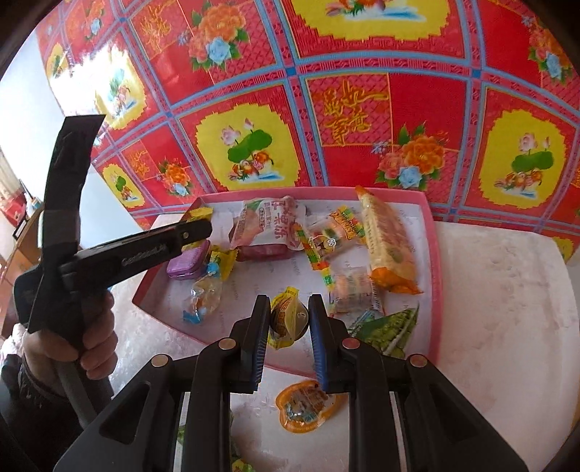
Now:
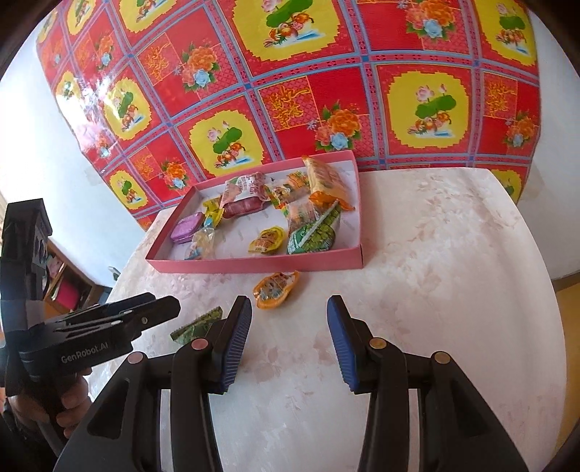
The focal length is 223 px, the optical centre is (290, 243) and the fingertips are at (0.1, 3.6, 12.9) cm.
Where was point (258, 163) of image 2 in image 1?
[289, 184]
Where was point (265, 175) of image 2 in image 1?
[298, 201]
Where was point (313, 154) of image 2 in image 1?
[370, 187]
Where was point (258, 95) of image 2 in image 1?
[305, 88]
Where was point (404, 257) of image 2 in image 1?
[467, 371]
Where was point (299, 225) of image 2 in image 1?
[347, 308]
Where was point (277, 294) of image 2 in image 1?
[310, 418]
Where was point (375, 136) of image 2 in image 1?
[457, 180]
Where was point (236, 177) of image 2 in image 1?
[258, 199]
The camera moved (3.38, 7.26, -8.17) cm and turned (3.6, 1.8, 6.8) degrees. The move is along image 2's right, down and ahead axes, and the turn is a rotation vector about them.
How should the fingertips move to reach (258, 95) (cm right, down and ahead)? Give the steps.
Same point in image 1: (305, 88)
Lens distortion: too large to triangulate
Depth ≈ 23.6 cm
Right of the camera ≈ -4.1 cm
Down from the camera ≈ -18.7 cm
Offset = (right, down, depth) - fingertips = (-4.1, -18.7, 23.6) - (0.1, 3.6, 12.9) = (-4.2, -22.3, 10.7) cm
Is that point where the fingertips would close? no
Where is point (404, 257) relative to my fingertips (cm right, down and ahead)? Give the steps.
Same point in image 1: (467, 371)
Lens distortion: too large to triangulate
Depth ≈ 18.5 cm
Right of the camera ≈ 10.4 cm
Down from the camera ≈ 1.3 cm
Offset = (right, down, depth) - fingertips = (10.4, 1.3, 18.5) - (0.1, 3.6, 12.9) = (10.3, -2.3, 5.6) cm
Is that point where the fingertips would close? no
